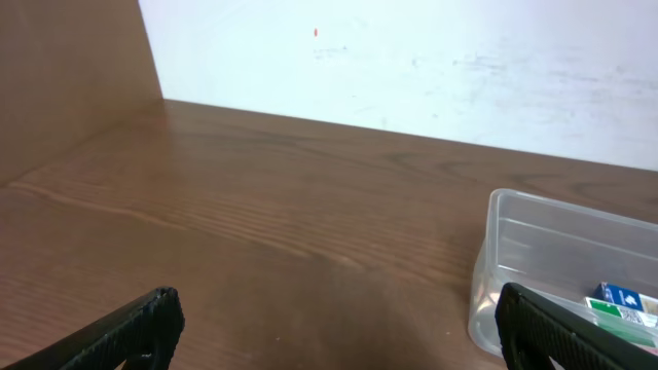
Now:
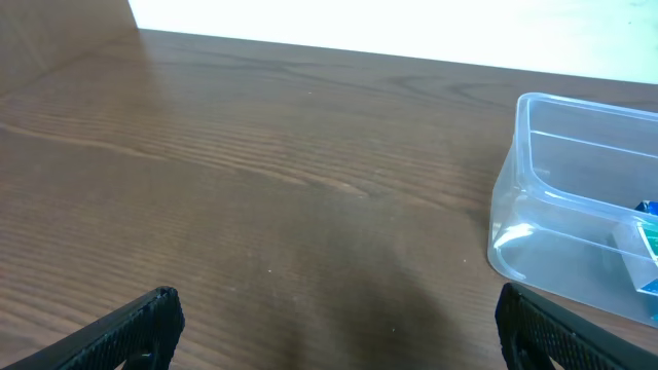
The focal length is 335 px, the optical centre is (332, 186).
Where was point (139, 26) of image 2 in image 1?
[164, 96]
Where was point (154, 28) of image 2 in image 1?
[178, 98]
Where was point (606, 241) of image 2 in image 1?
hidden
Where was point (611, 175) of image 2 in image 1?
[573, 258]
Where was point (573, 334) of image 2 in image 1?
on the gripper
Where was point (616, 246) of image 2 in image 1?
hidden
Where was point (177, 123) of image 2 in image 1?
[198, 194]
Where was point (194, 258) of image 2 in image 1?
[213, 325]
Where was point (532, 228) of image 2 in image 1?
hidden
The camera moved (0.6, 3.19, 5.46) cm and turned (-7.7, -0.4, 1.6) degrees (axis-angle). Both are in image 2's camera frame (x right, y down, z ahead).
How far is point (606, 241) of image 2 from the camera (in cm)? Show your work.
Match in image 1: hidden, so can't triangulate
Estimated depth ≈ 20.6 cm
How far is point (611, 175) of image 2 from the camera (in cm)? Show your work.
Match in image 1: (573, 258)
Lens distortion: small
Corrected for the turn = (573, 258) rotated by (7.7, 0.4, -1.6) degrees = (573, 206)
Parallax in x = 573 - 611 = -38 px
Pixels from centre = 573 - 332 = 241 px
Depth = (focal length * move right - pixels from centre * move ahead) / parallax = (335 * 0.6 - 241 * 5.46) / (-38) = (201 - 1315.86) / (-38) = -1114.86 / (-38) = 29.3 cm
